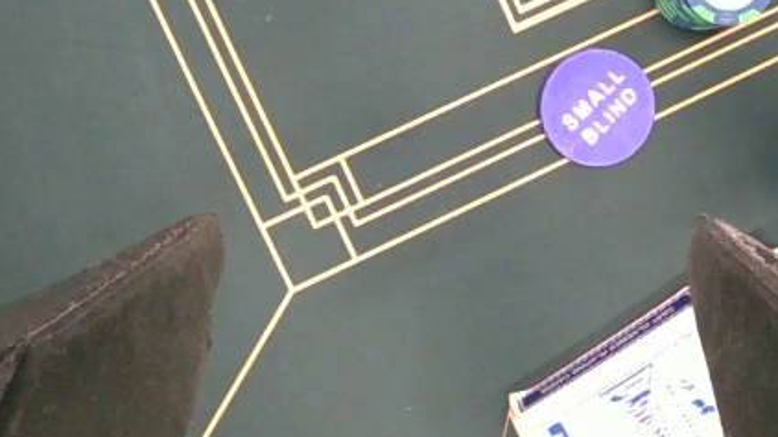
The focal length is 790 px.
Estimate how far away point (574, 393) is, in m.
0.306
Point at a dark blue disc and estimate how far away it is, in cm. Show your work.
Position in the image: (598, 106)
Endpoints: (597, 48), (597, 166)
Size in the image = 166 - 48 = 118 px
Real size ~ 4.8 cm
Distance from the camera = focal length * real size / size in the image = 790 * 4.8 / 118 = 32.1 cm
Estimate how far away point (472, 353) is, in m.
0.321
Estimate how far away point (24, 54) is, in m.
0.296
